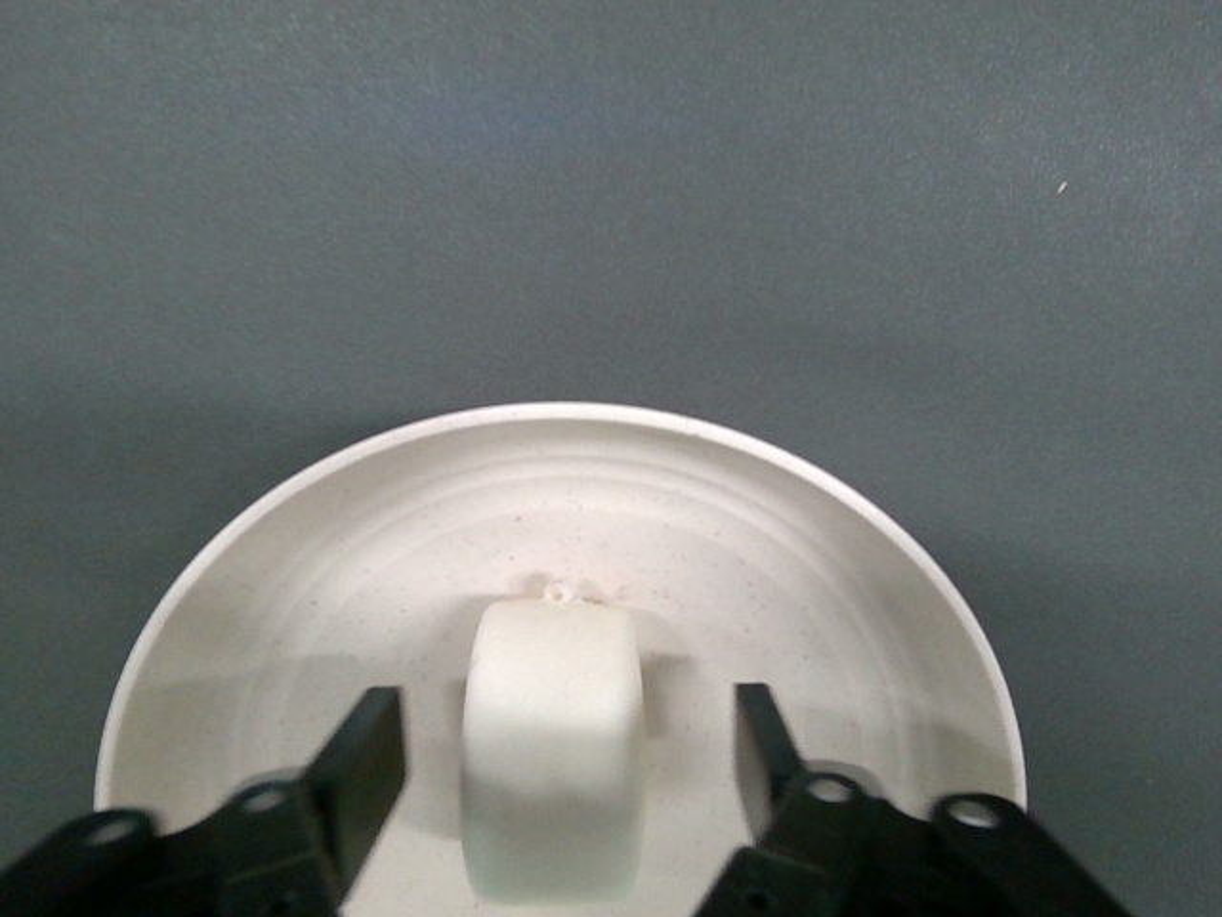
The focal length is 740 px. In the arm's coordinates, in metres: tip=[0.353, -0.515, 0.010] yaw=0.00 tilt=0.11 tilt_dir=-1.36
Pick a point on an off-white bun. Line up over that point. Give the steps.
Off-white bun: at (552, 767)
Where the gripper would land: (570, 746)
Gap right in the image ≈ -0.003 m
Gap up in the image ≈ 0.008 m (measured parallel to the ground, though from here the point appears below the landing spot)
Image right, in the arm's axes = (cos(yaw), sin(yaw)) = (cos(0.00), sin(0.00)) = (1.000, 0.000)
Image up, in the arm's axes = (-sin(yaw), cos(yaw)) = (0.000, 1.000)
Move = gap right · image right + gap up · image up = -0.003 · (1.000, 0.000) + 0.008 · (0.000, 1.000) = (-0.003, 0.008) m
New position = tip + move = (0.353, -0.515) + (-0.003, 0.008) = (0.350, -0.507) m
Distance to move = √((-0.003)² + 0.008²) = 0.009 m
Lined up before the move (within 0.02 m)? 0.009 < 0.02, so yes
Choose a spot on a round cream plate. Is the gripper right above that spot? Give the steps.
Round cream plate: at (573, 436)
Where the gripper would land: (570, 746)
Gap right in the image ≈ 0.002 m
Gap up in the image ≈ 0.069 m
Image right, in the arm's axes = (cos(yaw), sin(yaw)) = (cos(0.00), sin(0.00)) = (1.000, 0.000)
Image up, in the arm's axes = (-sin(yaw), cos(yaw)) = (0.000, 1.000)
Move = gap right · image right + gap up · image up = 0.002 · (1.000, 0.000) + 0.069 · (0.000, 1.000) = (0.002, 0.069) m
New position = tip + move = (0.353, -0.515) + (0.002, 0.069) = (0.355, -0.446) m
Distance to move = √(0.002² + 0.069²) = 0.069 m
Lined up (within 0.02 m)? 0.069 ≥ 0.02, so no
